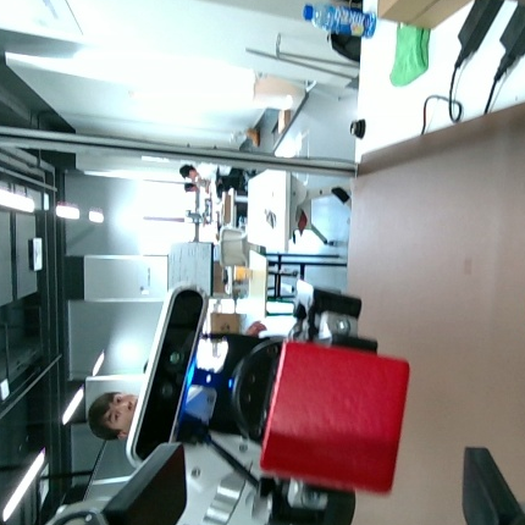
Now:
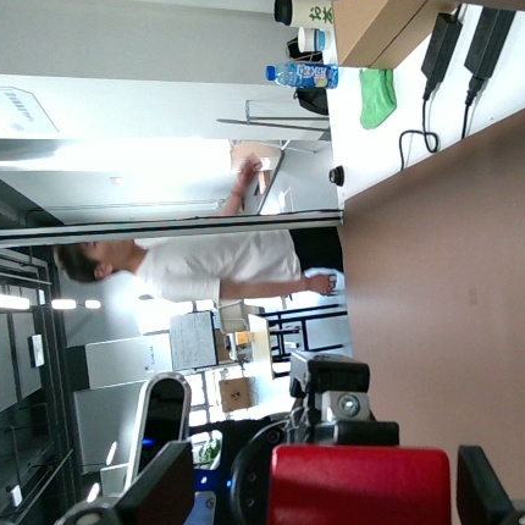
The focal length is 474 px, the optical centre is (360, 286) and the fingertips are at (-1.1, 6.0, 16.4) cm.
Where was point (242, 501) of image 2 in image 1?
[241, 396]
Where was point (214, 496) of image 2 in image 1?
[215, 394]
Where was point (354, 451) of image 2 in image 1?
[343, 353]
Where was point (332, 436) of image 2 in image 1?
[327, 342]
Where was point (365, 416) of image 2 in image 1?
[353, 335]
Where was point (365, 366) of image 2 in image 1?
[358, 301]
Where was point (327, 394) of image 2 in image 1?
[326, 314]
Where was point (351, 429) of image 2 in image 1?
[342, 340]
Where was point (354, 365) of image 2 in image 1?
[350, 298]
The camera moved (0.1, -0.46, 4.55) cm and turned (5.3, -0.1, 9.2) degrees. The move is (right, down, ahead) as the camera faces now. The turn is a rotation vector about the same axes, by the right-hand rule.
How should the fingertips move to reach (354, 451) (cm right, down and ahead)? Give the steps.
Same point in image 1: (343, 353)
Lens distortion: small
Corrected for the turn = (343, 353) rotated by (-5.3, 0.1, -9.2) degrees = (358, 400)
Shift in y = 400 - 451 = -51 px
Pixels from centre = 400 - 286 = 114 px
Depth = (focal length * move down - pixels from centre * move ahead) / shift = (474 * (-0.46) - 114 * 4.55) / (-51) = (-218.04 - 518.7) / (-51) = -736.74 / (-51) = 14.4 cm
Right of the camera = (x - centre x) * depth / focal length = (354 - 360) * 14.4 / 474 = -0.2 cm
Down from the camera = (y - centre y) * depth / focal length = (451 - 286) * 14.4 / 474 = 5.0 cm
From the fingertips = (right, down, depth) - fingertips = (-0.2, 5.0, 14.4) - (-1.1, 6.0, 16.4) = (0.9, -1.0, -2.0) cm
Between the fingers? maybe
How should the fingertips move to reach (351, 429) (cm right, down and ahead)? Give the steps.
Same point in image 1: (342, 340)
Lens distortion: small
Corrected for the turn = (342, 340) rotated by (-5.3, 0.1, -9.2) degrees = (355, 387)
Shift in y = 387 - 429 = -42 px
Pixels from centre = 387 - 286 = 101 px
Depth = (focal length * move down - pixels from centre * move ahead) / shift = (474 * (-0.46) - 101 * 4.55) / (-42) = (-218.04 - 459.55) / (-42) = -677.59 / (-42) = 16.1 cm
Right of the camera = (x - centre x) * depth / focal length = (351 - 360) * 16.1 / 474 = -0.3 cm
Down from the camera = (y - centre y) * depth / focal length = (429 - 286) * 16.1 / 474 = 4.9 cm
From the fingertips = (right, down, depth) - fingertips = (-0.3, 4.9, 16.1) - (-1.1, 6.0, 16.4) = (0.8, -1.1, -0.3) cm
Between the fingers? maybe
